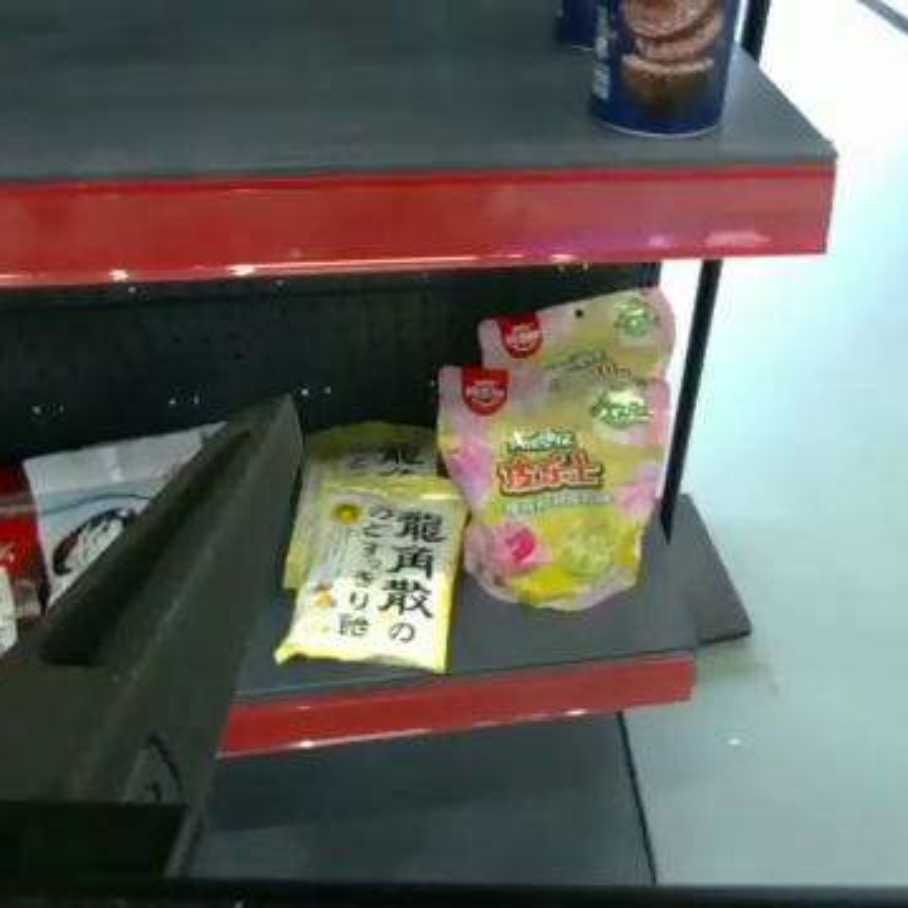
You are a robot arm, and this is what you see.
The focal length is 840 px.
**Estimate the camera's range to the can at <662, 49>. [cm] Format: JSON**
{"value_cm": 37}

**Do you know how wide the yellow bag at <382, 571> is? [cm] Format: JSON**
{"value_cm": 12}

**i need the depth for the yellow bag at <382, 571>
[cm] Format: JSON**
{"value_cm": 70}

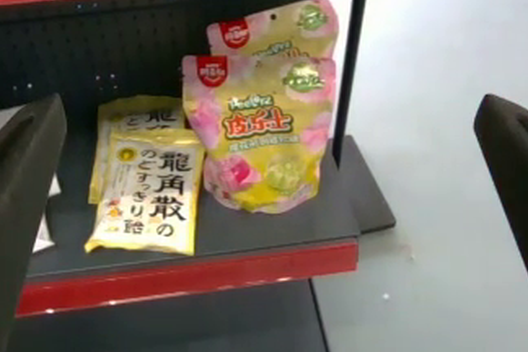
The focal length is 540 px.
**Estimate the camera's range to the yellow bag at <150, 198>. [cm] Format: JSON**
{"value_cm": 69}

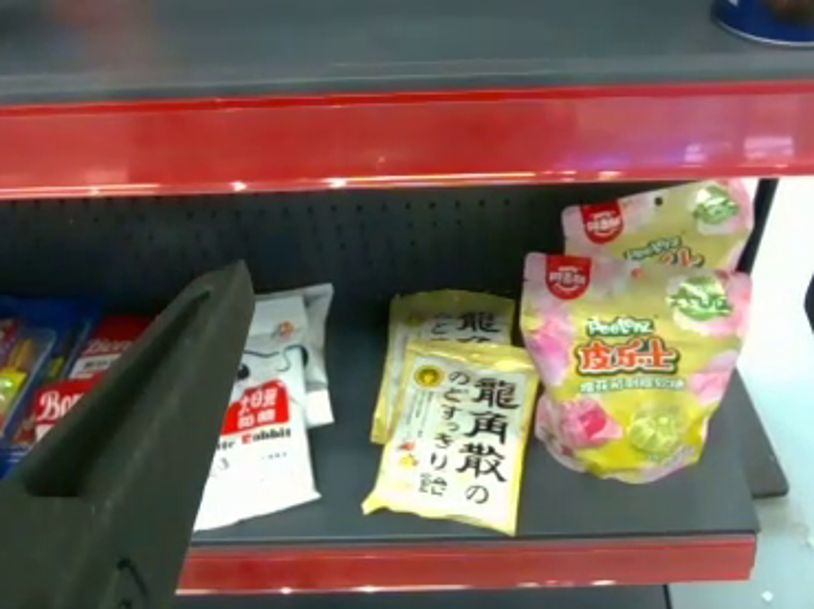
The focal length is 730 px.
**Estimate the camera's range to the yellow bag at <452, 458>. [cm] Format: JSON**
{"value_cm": 65}

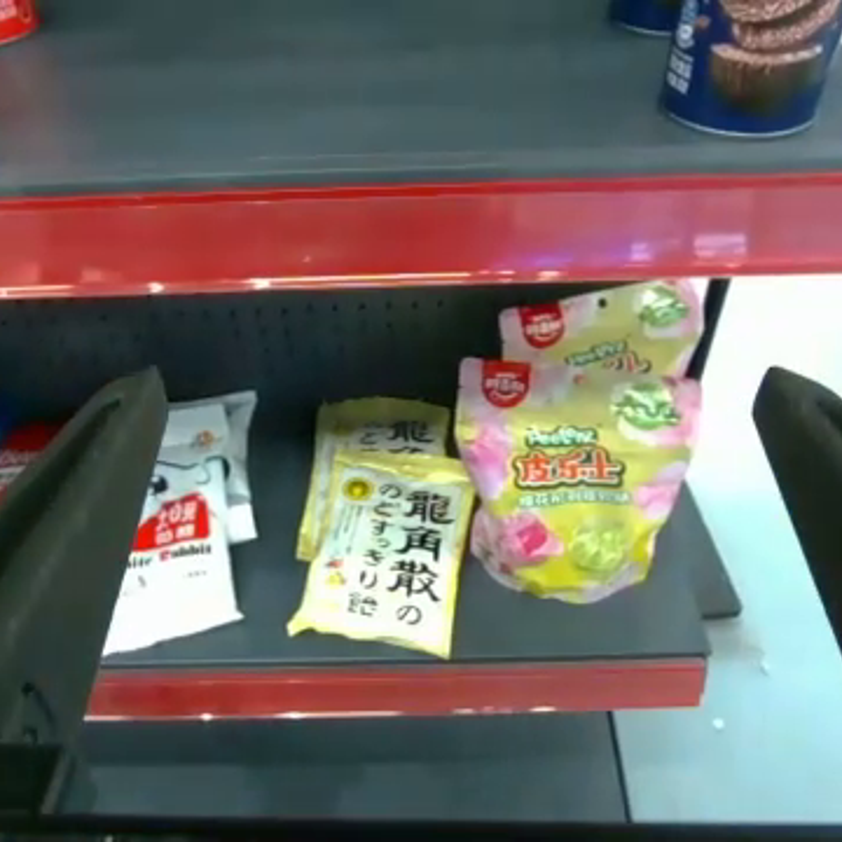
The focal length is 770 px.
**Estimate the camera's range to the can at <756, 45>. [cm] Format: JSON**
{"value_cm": 30}

